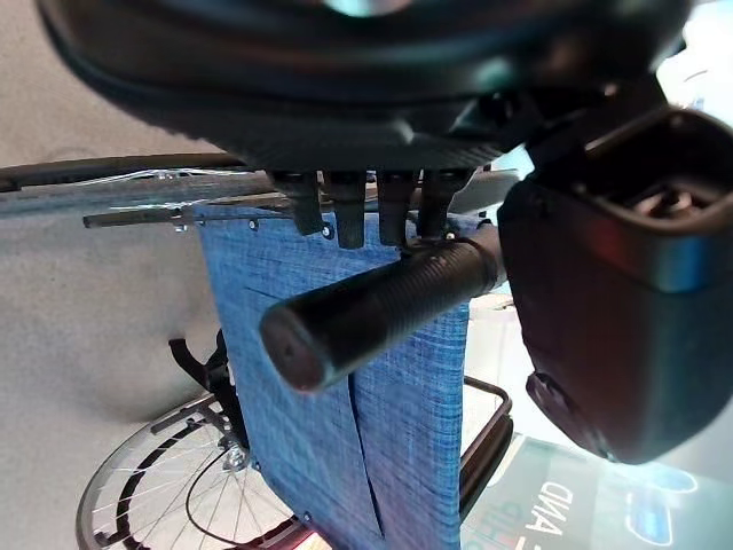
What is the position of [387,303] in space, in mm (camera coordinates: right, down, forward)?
(1, 4, 95)

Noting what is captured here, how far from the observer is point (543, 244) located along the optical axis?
2.55 inches

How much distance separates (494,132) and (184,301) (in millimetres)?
899

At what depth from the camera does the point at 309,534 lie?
50.8 centimetres

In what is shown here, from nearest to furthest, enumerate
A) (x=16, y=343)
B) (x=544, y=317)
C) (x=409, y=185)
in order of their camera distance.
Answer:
(x=544, y=317) → (x=409, y=185) → (x=16, y=343)

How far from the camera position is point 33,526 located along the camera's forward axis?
0.626 metres

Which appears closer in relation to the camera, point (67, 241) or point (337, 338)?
point (337, 338)

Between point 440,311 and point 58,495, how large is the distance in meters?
0.940

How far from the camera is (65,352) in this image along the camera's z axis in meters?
0.649

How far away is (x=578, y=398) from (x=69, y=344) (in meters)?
0.867

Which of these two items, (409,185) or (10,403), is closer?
(409,185)

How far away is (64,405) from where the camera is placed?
65.5 cm

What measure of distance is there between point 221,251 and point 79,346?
0.480m

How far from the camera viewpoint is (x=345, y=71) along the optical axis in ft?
0.162

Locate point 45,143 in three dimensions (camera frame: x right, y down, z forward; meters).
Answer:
(-0.584, -0.247, 0.586)

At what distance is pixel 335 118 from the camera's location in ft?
0.191

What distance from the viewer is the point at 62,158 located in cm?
60.7

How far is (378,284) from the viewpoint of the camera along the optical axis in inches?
3.81

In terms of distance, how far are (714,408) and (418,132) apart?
7.1cm

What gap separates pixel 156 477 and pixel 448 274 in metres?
0.790

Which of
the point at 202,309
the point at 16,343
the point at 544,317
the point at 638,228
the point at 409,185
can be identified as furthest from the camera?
the point at 202,309

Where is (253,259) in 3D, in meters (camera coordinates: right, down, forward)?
(-0.147, -0.031, 0.389)

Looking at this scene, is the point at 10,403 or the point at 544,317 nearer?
the point at 544,317
